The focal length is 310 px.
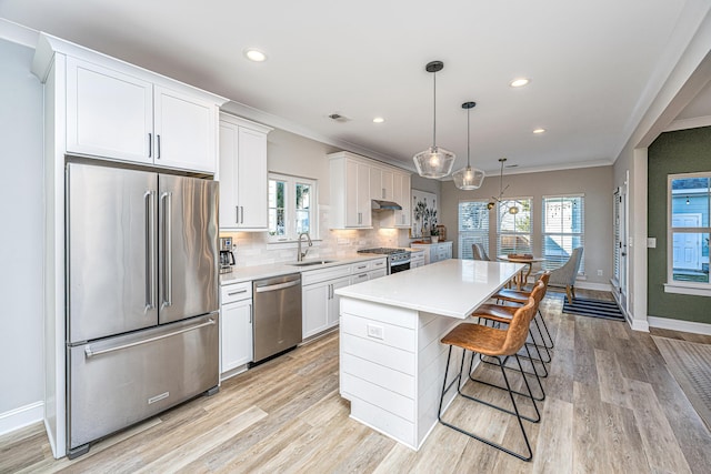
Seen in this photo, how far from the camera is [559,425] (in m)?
2.12

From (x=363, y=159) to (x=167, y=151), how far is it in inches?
121

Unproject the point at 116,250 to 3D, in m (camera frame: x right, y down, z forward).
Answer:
(-1.54, 0.09, 1.99)

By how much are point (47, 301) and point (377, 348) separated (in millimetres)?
2239

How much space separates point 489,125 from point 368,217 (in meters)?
2.17

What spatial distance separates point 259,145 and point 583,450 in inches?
143

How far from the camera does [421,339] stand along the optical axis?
1.93m

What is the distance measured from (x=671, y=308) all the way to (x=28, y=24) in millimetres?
6928

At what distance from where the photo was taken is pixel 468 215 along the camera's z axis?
8.03 metres

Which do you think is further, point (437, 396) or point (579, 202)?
point (579, 202)

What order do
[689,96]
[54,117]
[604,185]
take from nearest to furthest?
1. [54,117]
2. [689,96]
3. [604,185]

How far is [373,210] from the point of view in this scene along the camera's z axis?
18.2 ft

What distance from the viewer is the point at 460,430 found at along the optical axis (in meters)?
2.06

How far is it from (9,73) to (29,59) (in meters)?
0.16

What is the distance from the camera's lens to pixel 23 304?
2115mm

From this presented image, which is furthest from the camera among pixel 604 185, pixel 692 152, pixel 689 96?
pixel 604 185

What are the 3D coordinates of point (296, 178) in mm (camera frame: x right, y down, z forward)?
(-807, -800, 4211)

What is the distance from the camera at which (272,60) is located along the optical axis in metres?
2.50

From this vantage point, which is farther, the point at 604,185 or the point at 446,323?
the point at 604,185

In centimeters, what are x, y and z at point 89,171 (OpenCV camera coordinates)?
(-162, -40, 189)

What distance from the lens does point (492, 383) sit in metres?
2.68

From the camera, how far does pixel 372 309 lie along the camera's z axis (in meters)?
2.11

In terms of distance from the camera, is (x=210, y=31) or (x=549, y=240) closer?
(x=210, y=31)
